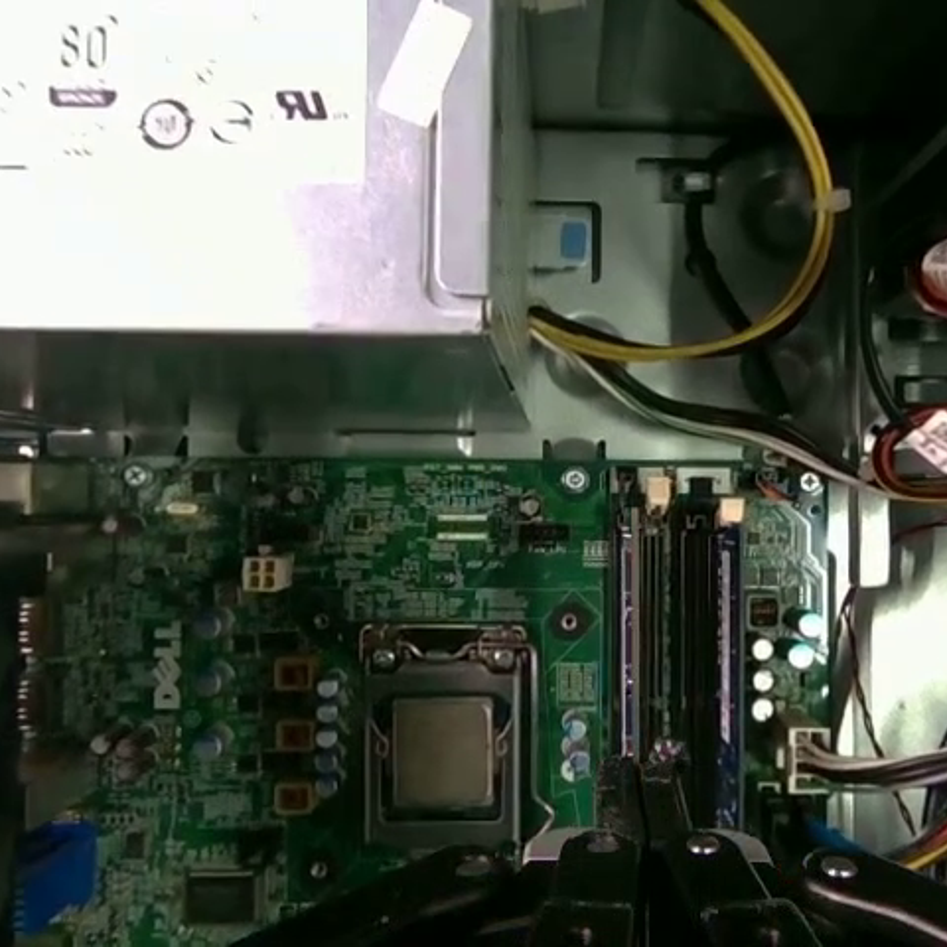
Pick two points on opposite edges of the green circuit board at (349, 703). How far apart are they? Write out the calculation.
Actual span ≈ 16.3 cm
Edge pixels: (64, 703), (604, 703)
Span in pixels = 604 − 64 = 540 px
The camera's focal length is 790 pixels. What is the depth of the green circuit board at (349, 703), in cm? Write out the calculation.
Distance = focal length × actual span / span in pixels = 790 × 16.3 / 540 = 23.8 cm
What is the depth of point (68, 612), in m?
0.234
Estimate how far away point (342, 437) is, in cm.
24.1
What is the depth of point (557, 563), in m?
0.239
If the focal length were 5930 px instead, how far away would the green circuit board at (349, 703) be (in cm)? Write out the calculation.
Distance = focal length × actual span / span in pixels = 5930 × 16.3 / 540 = 179.0 cm
